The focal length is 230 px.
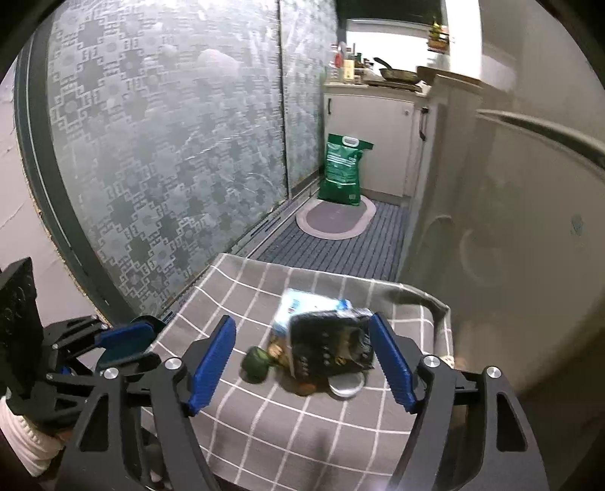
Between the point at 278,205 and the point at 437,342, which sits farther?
the point at 278,205

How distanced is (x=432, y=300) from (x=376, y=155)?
1.24 metres

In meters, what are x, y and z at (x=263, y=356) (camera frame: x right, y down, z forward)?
(-0.034, 0.092, 0.194)

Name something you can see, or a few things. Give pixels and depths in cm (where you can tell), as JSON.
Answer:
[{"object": "black wrapper", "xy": [333, 348], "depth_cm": 17.9}, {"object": "oval mat", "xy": [337, 219], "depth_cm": 125.1}, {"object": "small white lid", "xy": [346, 387], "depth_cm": 18.0}, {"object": "blue-white packet", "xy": [303, 308]}, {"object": "patterned glass sliding door", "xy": [170, 151]}, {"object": "green ball", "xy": [257, 365], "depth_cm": 18.7}]

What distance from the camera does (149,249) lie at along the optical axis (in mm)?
535

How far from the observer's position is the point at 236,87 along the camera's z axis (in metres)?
0.61

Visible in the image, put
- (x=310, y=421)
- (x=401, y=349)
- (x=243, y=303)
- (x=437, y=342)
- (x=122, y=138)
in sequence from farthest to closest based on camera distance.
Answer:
(x=122, y=138), (x=243, y=303), (x=437, y=342), (x=310, y=421), (x=401, y=349)

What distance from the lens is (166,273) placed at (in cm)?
60.9

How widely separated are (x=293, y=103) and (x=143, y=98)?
81.9 centimetres

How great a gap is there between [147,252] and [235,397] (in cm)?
52.7

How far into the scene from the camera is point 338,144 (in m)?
1.26

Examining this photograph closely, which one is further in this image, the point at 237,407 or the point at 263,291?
the point at 263,291

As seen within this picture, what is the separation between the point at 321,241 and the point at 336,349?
3.069 ft

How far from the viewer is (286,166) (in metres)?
1.06

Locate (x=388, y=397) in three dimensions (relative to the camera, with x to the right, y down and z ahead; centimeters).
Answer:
(7.6, 12.5, 16.5)

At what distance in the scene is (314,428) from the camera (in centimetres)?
14.6

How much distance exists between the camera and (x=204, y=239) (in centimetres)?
72.7

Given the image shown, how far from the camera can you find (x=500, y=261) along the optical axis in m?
0.15
